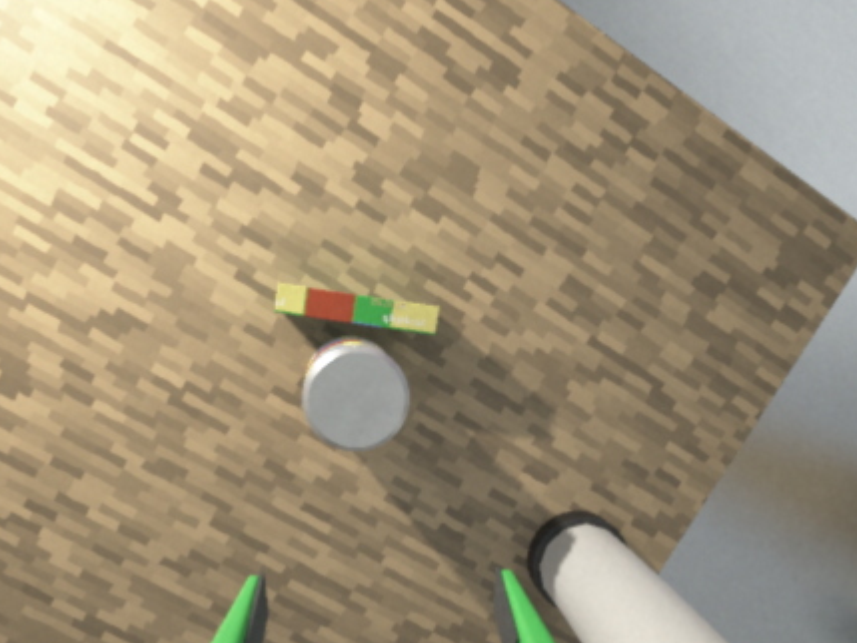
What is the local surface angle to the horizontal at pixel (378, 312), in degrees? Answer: ~0°
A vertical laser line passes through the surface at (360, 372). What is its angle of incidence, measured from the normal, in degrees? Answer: ~0°
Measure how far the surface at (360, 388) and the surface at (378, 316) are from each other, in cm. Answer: ~7.3 centimetres
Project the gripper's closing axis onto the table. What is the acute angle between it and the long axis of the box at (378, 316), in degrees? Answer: ~9°
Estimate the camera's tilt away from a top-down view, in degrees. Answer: ~10°
